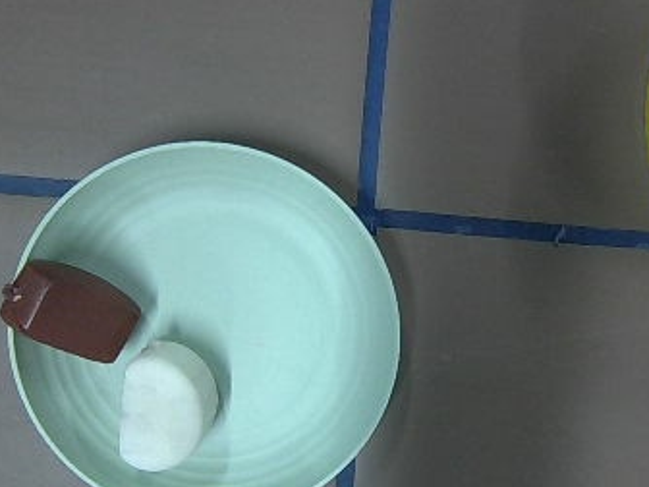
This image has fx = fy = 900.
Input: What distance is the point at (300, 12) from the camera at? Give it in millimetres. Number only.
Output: 480
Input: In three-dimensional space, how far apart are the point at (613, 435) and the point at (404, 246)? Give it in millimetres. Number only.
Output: 159
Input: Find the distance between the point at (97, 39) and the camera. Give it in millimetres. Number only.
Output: 488
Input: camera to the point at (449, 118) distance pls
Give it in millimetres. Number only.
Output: 479
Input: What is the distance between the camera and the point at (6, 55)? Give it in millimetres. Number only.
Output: 492
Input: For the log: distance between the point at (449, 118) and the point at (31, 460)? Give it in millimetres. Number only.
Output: 296
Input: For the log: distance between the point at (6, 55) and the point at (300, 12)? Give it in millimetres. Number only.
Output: 154
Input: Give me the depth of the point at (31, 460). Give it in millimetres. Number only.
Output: 509
